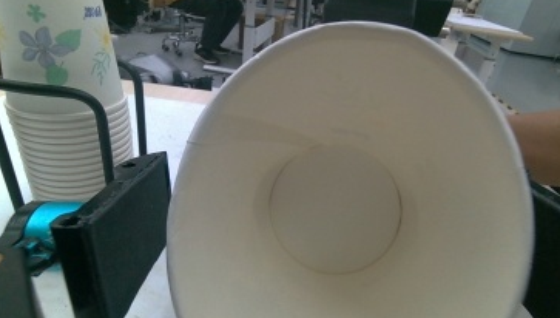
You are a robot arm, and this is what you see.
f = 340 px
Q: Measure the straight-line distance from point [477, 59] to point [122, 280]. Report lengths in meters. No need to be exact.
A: I get 3.38 m.
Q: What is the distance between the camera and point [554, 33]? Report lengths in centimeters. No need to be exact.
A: Roughly 376 cm.
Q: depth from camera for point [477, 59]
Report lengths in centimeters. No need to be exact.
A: Its depth is about 284 cm.
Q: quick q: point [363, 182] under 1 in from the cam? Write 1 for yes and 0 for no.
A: 0
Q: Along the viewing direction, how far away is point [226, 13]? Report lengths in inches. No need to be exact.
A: Estimated at 111 in.
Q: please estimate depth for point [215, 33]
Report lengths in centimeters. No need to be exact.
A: 286 cm.
